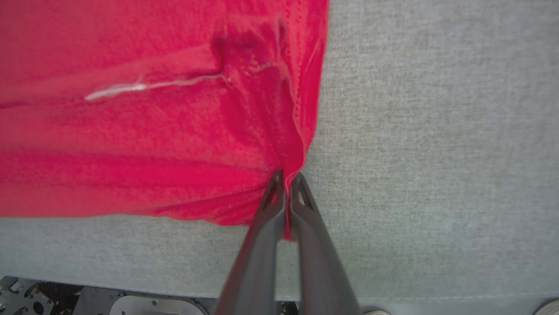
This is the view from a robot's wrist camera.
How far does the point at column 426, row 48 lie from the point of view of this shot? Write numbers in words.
Eight centimetres.

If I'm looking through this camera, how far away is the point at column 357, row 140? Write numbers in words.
Nine centimetres.

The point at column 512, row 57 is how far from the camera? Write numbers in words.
Eight centimetres.

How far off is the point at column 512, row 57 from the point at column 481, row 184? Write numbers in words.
Five centimetres.

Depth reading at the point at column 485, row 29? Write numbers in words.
Eight centimetres.

